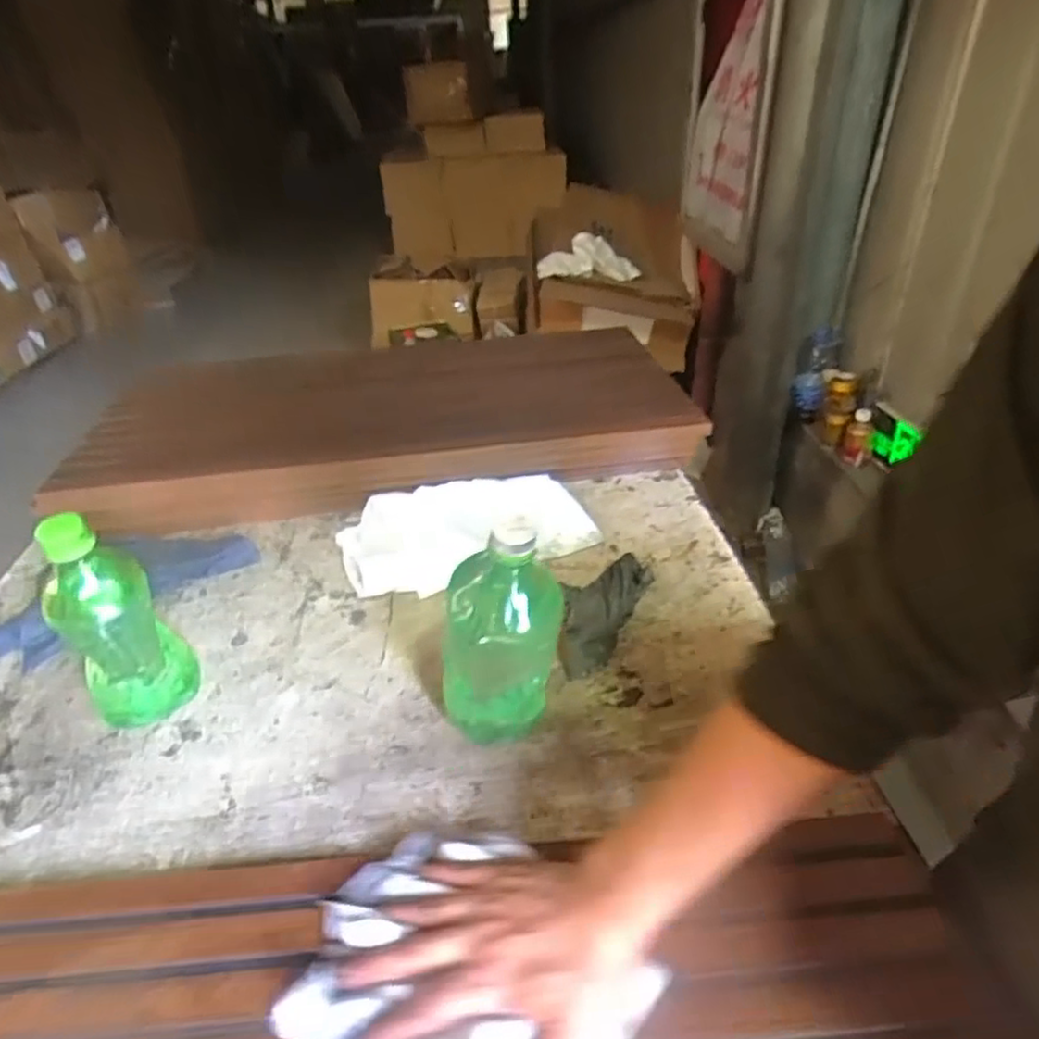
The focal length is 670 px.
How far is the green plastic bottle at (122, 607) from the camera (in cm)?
52.0
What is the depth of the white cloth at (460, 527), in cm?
74.9
